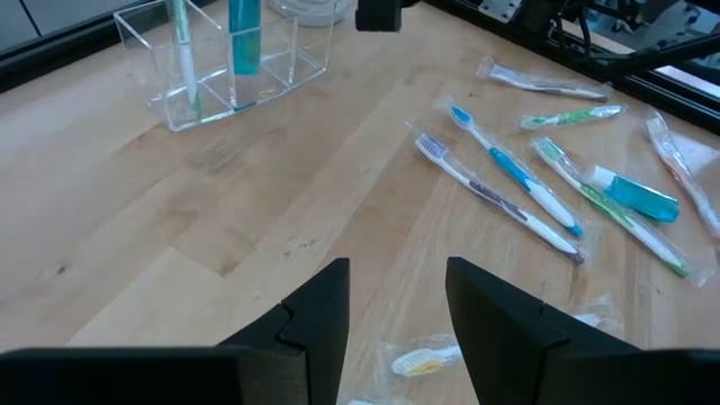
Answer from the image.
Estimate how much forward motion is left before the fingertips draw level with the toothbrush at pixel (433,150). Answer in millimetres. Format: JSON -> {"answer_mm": 262}
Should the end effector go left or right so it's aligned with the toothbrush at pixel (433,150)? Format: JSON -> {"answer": "right"}
